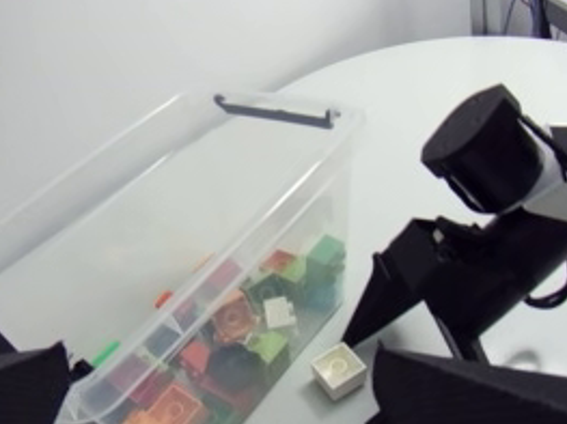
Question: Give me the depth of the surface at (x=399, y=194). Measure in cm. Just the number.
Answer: 54.8

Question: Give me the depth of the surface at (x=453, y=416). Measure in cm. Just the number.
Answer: 7.4

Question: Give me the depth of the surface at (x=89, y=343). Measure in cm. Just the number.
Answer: 37.9

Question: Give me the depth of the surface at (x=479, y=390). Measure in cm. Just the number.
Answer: 6.8

